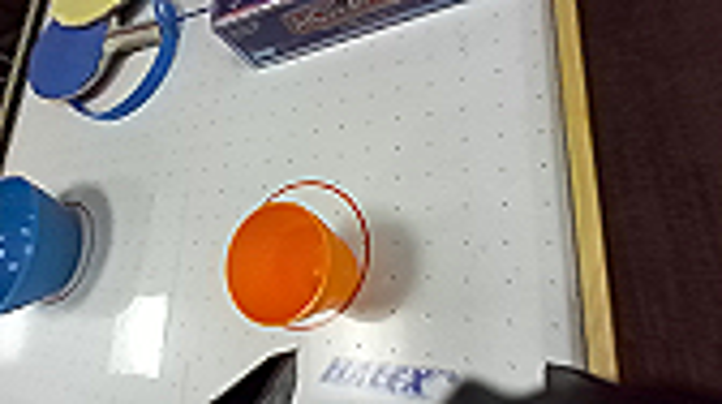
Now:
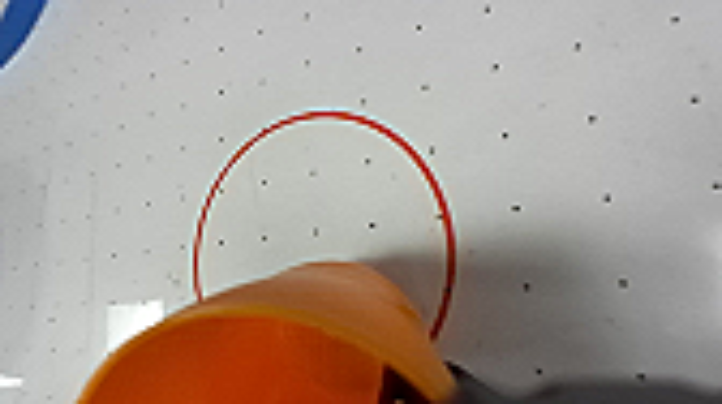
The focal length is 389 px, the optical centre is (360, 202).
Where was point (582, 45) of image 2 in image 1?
[431, 174]
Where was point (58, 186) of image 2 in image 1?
[161, 198]
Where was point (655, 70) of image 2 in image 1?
[454, 191]
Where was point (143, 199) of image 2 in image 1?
[216, 214]
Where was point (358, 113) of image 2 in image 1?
[335, 186]
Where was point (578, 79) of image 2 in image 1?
[427, 189]
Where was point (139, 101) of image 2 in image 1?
[219, 156]
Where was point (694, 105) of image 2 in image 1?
[464, 208]
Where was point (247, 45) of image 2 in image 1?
[285, 138]
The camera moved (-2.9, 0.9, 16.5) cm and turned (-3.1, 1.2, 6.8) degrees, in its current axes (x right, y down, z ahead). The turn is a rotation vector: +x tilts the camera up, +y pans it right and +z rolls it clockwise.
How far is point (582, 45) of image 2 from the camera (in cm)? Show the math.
In image 1: (431, 174)
Lens distortion: small
With the camera's turn undone = (431, 174) rotated by (3.1, -1.2, -6.8) degrees = (418, 145)
Shift in x = 418 - 582 = -164 px
Pixels from centre = 418 - 360 = 58 px
Depth = (focal length · move right - pixels from centre · move ahead) / shift = (389 · (-2.9) - 58 · 16.5) / (-164) = (-1128.1 - 957) / (-164) = -2085.1 / (-164) = 12.7 cm
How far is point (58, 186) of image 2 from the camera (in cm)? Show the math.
In image 1: (161, 198)
Lens distortion: small
With the camera's turn undone = (161, 198) rotated by (3.1, -1.2, -6.8) degrees = (150, 201)
Shift in x = 150 - 58 = 92 px
Pixels from centre = 150 - 360 = -210 px
Depth = (focal length · move right - pixels from centre · move ahead) / shift = (389 · (-2.9) - (-210) · 16.5) / 92 = (-1128.1 - (-3465)) / 92 = 2336.9 / 92 = 25.4 cm
